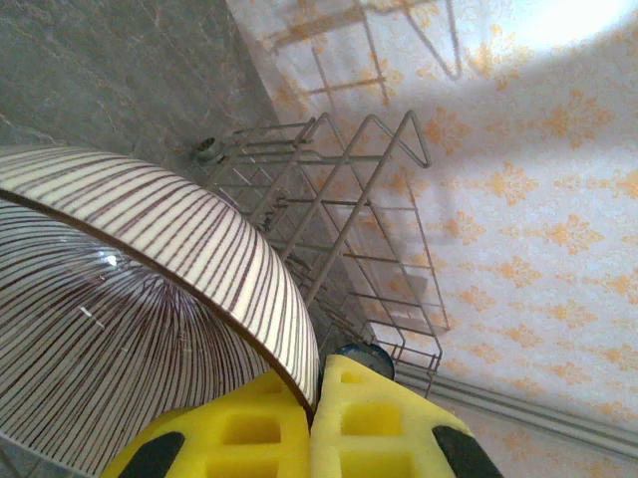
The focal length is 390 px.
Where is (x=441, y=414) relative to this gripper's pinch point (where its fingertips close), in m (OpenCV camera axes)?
(0.021, -0.005, -0.026)

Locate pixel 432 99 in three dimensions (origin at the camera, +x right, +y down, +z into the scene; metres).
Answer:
(0.127, -0.151, 0.419)

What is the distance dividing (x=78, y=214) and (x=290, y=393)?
1.91 inches

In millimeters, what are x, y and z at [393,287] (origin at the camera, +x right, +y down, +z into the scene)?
(138, 83, 685)

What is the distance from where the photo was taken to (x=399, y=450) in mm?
58

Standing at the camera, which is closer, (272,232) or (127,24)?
(127,24)

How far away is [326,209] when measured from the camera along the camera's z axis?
2.001 ft

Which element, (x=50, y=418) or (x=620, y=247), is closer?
(x=50, y=418)

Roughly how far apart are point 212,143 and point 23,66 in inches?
6.59

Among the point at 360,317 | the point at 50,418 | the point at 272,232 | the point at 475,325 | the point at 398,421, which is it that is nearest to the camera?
the point at 398,421

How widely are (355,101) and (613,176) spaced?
0.28 meters

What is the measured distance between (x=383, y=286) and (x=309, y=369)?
2.077 feet

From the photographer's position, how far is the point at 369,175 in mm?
539

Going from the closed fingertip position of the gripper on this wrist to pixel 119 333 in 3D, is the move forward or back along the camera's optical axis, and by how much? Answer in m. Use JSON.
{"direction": "forward", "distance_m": 0.043}

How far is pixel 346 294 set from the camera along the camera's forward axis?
715 millimetres

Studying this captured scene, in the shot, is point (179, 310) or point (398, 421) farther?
point (179, 310)

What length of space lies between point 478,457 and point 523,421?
31.09 inches

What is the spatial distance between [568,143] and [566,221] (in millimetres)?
99

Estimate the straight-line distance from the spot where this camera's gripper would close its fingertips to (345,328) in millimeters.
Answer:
637

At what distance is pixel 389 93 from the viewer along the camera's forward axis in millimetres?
439

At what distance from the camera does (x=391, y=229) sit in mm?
590

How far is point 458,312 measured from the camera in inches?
25.37

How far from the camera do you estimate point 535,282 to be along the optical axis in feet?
1.70

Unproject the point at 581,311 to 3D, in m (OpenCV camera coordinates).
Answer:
(0.352, 0.094, 0.511)

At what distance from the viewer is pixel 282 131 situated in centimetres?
54.9

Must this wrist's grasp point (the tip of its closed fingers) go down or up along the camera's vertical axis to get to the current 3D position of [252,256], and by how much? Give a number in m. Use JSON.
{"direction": "up", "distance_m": 0.031}

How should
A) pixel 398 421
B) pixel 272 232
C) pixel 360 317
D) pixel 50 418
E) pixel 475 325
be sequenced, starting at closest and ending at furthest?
pixel 398 421
pixel 50 418
pixel 272 232
pixel 475 325
pixel 360 317
